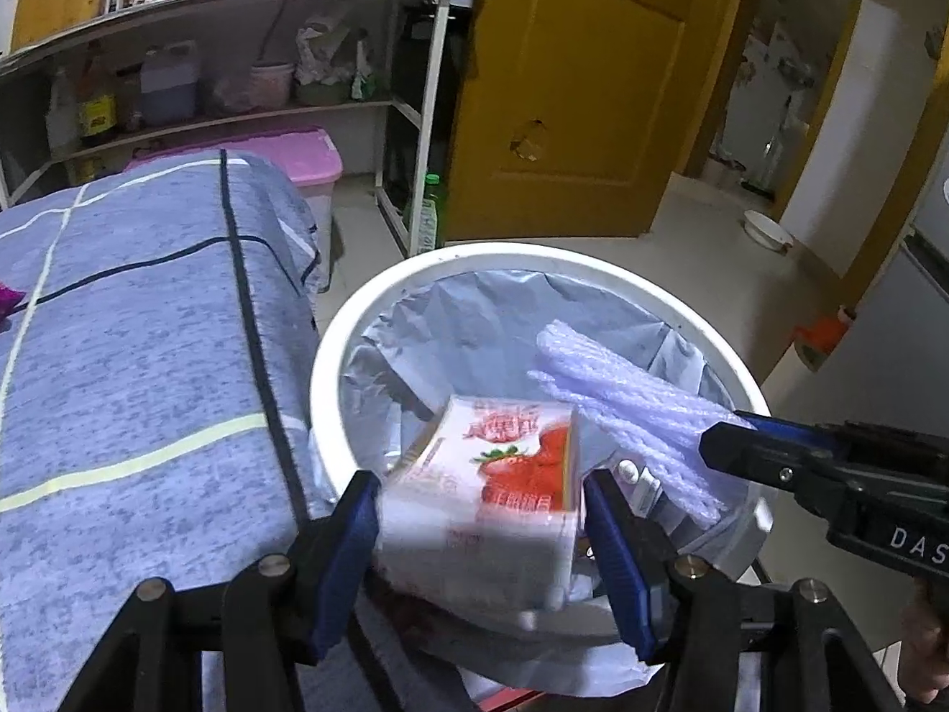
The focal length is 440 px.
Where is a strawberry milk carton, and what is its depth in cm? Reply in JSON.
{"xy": [479, 510], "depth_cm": 10.1}
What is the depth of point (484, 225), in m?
1.234
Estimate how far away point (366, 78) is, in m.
0.943
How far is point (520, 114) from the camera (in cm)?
103.0
